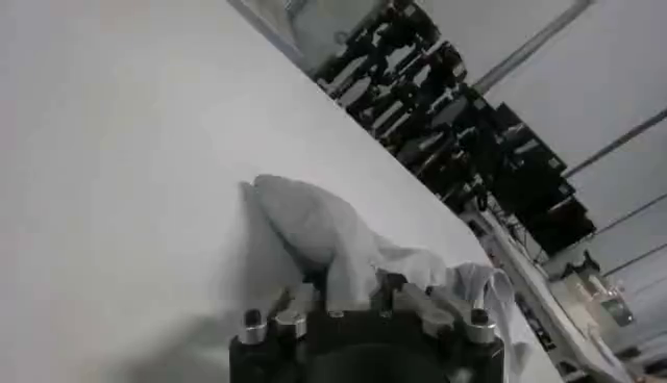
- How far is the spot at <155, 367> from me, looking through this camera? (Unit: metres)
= 0.129
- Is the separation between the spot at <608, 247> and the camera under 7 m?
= Yes.
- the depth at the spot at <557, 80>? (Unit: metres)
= 1.955
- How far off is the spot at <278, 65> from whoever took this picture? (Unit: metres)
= 0.496
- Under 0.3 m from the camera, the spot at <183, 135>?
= Yes.
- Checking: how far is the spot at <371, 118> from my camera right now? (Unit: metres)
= 1.245
